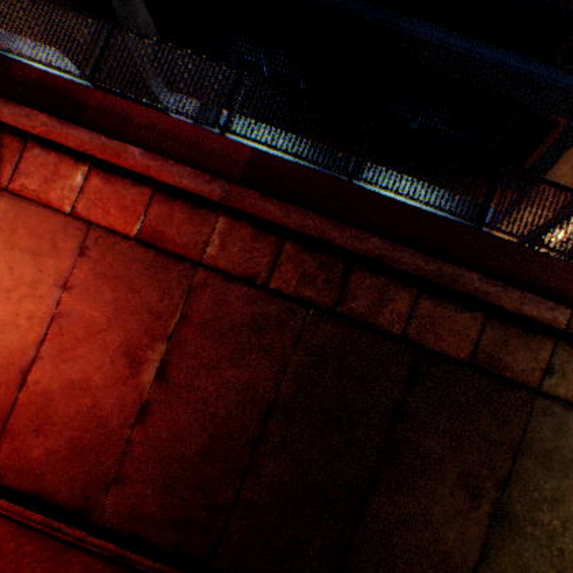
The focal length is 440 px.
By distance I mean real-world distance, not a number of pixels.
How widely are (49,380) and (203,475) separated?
10.0 ft

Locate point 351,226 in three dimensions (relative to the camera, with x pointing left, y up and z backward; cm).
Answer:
(-118, 102, -768)

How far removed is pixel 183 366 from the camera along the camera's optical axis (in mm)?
7440

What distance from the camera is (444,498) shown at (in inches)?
258

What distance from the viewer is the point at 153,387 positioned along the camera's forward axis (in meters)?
7.44

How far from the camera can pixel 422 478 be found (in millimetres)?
6656

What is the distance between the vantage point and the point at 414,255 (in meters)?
7.09

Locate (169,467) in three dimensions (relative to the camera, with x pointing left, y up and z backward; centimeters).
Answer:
(190, -301, -716)

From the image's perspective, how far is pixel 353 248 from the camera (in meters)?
7.23

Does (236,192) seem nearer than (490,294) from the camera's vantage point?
No

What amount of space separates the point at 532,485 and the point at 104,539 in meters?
6.98

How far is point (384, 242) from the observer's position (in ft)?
23.6

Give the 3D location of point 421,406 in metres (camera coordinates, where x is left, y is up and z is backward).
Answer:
(-2.24, -1.99, -6.84)

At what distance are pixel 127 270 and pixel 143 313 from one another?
0.80 meters

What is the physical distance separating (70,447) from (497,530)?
23.4 feet

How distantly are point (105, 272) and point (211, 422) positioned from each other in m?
3.13

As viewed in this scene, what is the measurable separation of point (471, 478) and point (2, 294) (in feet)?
27.8

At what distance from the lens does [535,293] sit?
7098 millimetres

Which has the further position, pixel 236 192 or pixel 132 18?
pixel 132 18

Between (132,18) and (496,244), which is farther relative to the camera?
(132,18)

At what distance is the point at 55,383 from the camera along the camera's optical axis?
7642 millimetres
